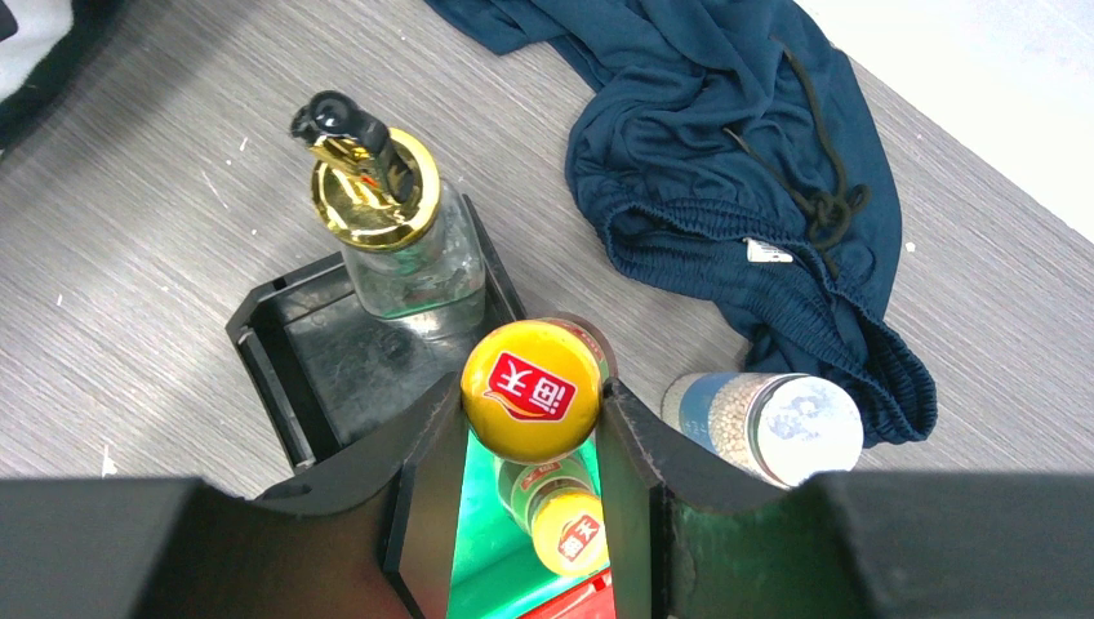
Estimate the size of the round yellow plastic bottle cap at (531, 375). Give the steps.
Physical span ≈ 3.3 cm
Edges: (531, 320), (531, 463)
Apparent span = 463 − 320 = 143 px
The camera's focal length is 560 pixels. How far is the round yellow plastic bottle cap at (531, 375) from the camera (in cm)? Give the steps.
Distance from the camera = focal length × physical span ÷ apparent span = 560 × 3.3 ÷ 143 = 12.9 cm
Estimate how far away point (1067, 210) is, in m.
0.470
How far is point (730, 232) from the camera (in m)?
0.383
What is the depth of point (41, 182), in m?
0.393
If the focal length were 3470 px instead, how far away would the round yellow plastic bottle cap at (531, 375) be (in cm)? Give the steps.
Distance from the camera = focal length × physical span ÷ apparent span = 3470 × 3.3 ÷ 143 = 80.1 cm
